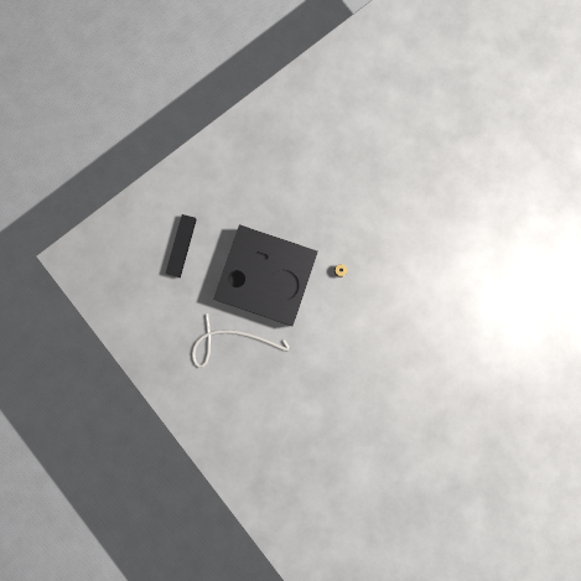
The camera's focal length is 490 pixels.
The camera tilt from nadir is 5 deg.
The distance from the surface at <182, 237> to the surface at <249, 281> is 5.5 inches.
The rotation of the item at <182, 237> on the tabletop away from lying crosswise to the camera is 75 deg.
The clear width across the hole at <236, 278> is 1.1 inches.
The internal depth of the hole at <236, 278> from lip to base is 1.1 inches.
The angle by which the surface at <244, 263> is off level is 1 deg.
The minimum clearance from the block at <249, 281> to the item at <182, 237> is 2.7 inches.
